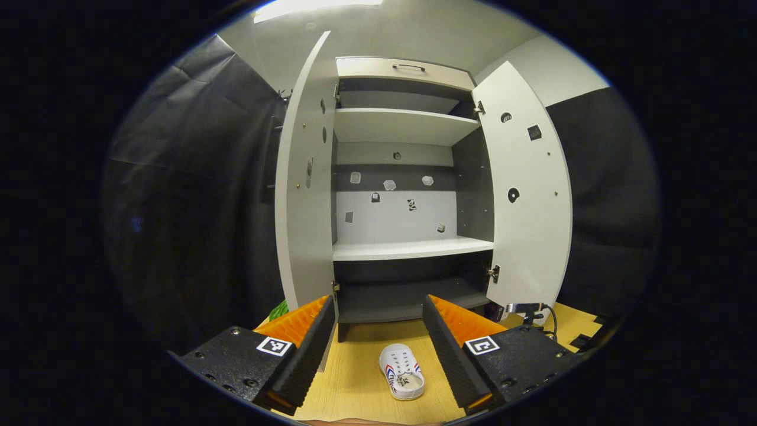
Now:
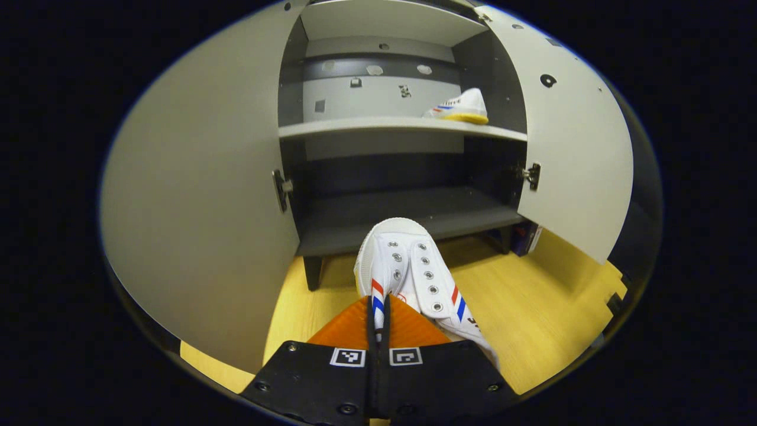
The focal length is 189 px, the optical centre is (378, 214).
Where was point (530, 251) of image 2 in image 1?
[502, 319]
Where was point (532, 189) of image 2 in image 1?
[495, 282]
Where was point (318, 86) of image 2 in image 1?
[347, 198]
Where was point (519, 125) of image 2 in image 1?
[490, 235]
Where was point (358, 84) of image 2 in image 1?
[377, 199]
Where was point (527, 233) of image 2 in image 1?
[497, 308]
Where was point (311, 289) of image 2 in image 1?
[339, 341]
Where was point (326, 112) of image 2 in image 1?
[353, 223]
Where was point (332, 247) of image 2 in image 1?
[359, 320]
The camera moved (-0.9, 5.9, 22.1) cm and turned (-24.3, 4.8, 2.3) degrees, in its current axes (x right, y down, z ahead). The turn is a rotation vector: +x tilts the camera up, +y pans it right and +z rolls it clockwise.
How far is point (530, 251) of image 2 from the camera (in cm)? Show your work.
In image 1: (502, 319)
Lens distortion: too large to triangulate
Estimated depth ~ 37.6 cm
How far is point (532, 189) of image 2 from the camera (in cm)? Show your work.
In image 1: (495, 282)
Lens distortion: too large to triangulate
Estimated depth ~ 28.2 cm
